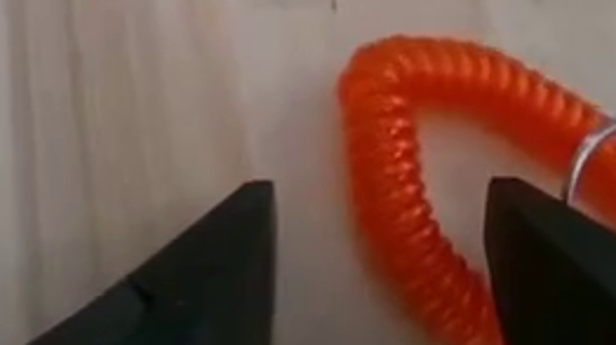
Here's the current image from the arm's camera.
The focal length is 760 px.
The distance between the camera and the spot at 605,109 comes out to 0.12 m.
Along the camera's viewing axis, the spot at 464,271 is 0.11 m out.
The Euclidean distance from the spot at 473,308 to the spot at 111,160 measures 0.05 m.
